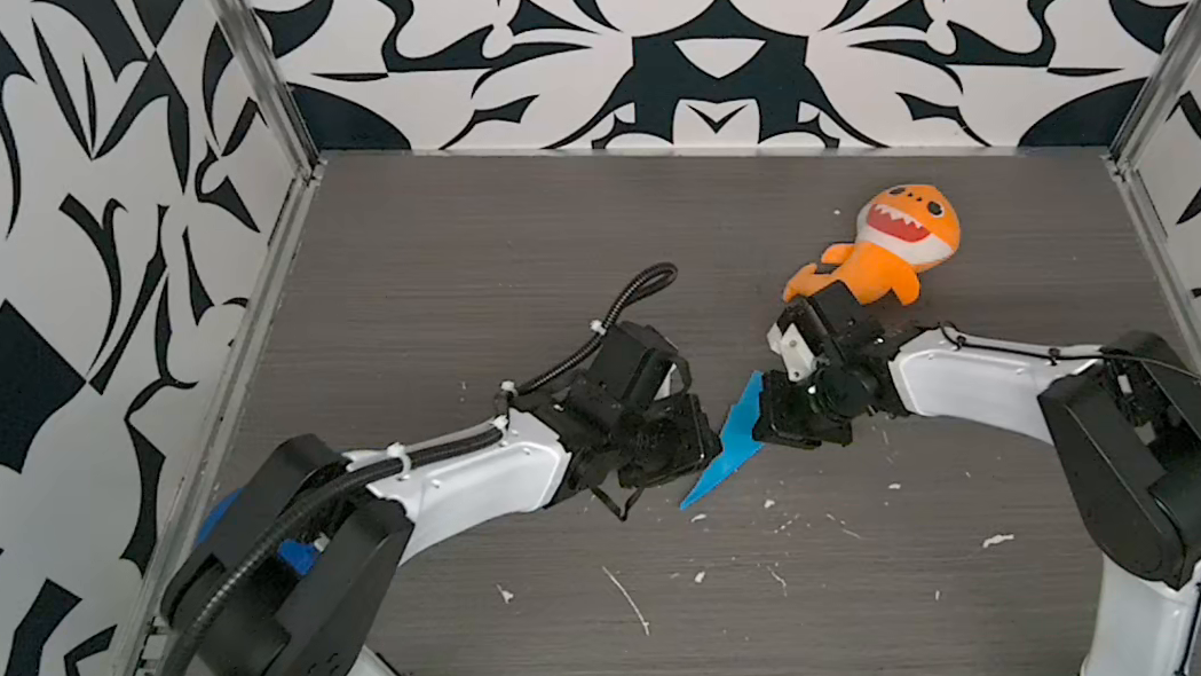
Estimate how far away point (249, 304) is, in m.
1.15
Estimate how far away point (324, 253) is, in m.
1.21
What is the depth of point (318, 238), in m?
1.20
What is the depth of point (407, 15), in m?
1.11
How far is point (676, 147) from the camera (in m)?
1.29
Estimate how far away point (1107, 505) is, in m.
0.52
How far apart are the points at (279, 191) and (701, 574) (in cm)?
82.6
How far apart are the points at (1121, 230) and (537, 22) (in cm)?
84.8
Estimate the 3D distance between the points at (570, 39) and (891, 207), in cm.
47.0
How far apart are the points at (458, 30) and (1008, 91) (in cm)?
75.6
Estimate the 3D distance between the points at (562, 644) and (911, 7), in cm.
84.8
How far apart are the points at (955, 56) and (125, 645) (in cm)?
117.7
